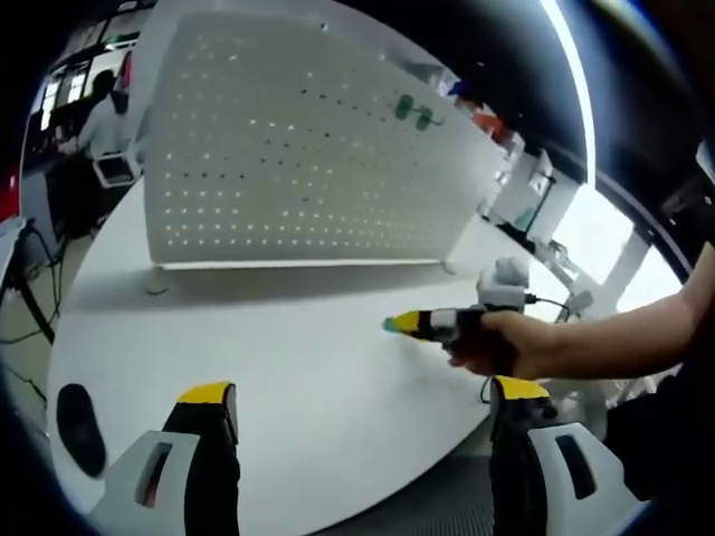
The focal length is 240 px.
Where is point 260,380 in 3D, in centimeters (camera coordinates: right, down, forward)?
(-11.3, 12.1, 23.2)

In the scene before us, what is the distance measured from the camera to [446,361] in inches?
14.15

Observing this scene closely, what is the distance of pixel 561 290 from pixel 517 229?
88.6cm

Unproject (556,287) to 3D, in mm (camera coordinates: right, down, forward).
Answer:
(1312, 97, 1188)

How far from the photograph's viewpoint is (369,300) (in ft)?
1.37

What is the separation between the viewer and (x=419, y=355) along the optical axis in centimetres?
35.1

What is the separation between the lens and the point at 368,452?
0.20 meters

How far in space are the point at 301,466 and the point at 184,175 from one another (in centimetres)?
35.7

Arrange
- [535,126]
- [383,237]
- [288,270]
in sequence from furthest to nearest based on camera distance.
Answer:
[535,126], [383,237], [288,270]

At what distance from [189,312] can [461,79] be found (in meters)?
4.20

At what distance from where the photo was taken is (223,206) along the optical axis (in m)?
0.28

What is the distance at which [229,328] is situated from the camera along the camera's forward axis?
266 mm

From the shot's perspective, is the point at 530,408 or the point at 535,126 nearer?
the point at 530,408

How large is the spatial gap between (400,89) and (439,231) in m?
0.37

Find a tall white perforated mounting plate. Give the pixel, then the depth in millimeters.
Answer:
(291, 156), 285 millimeters

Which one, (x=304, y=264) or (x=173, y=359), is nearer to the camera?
(x=173, y=359)

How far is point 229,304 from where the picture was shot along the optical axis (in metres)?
0.30

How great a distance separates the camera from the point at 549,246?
2.89 meters
